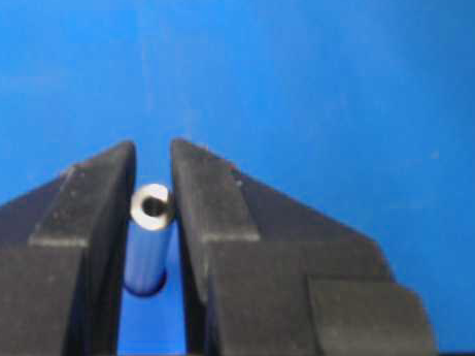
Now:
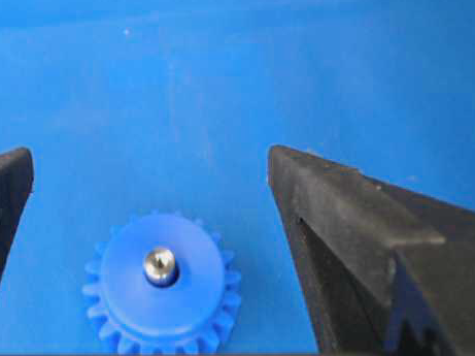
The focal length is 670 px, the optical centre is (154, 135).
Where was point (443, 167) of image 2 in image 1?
[467, 141]
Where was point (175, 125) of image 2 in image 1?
[150, 87]
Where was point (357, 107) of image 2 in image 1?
[364, 70]
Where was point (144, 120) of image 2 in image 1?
[113, 81]
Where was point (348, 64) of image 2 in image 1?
[354, 20]
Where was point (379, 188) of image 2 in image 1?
on the gripper
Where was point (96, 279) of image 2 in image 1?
hidden
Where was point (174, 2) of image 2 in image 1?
out of view
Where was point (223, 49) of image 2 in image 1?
[207, 0]
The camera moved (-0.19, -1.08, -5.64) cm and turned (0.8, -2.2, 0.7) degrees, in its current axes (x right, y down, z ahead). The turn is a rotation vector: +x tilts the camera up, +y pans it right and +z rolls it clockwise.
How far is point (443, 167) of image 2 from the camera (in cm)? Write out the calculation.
In image 1: (467, 141)
Lens distortion: small
Corrected for the turn = (467, 141) rotated by (-0.8, 2.2, -0.7) degrees = (499, 147)
Shift in x = 499 - 443 = 56 px
Pixels from centre = 499 - 154 = 345 px
Depth = (focal length · move right - pixels from centre · move ahead) / shift = (670 · (-0.19) - 345 · (-5.64)) / 56 = (-127.3 - (-1945.8)) / 56 = 1818.5 / 56 = 32.5 cm
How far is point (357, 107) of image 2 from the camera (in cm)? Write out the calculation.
In image 1: (364, 70)
Lens distortion: small
Corrected for the turn = (364, 70) rotated by (-0.8, 2.2, -0.7) degrees = (392, 76)
Shift in x = 392 - 357 = 35 px
Pixels from centre = 392 - 154 = 238 px
Depth = (focal length · move right - pixels from centre · move ahead) / shift = (670 · (-0.19) - 238 · (-5.64)) / 35 = (-127.3 - (-1342.32)) / 35 = 1215.02 / 35 = 34.7 cm
